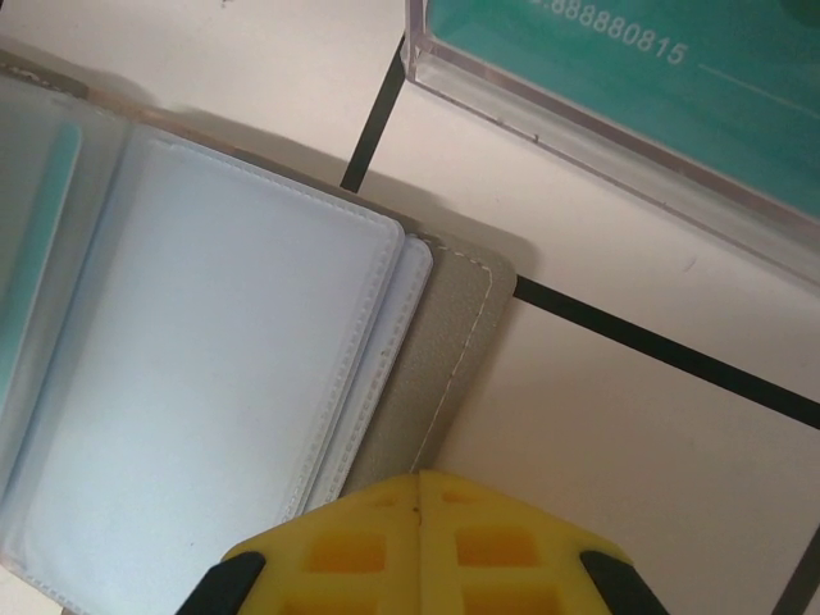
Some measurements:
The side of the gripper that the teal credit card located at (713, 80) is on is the right.
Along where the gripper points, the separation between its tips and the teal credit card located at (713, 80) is 0.5 cm.
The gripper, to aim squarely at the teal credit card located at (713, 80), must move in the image up.
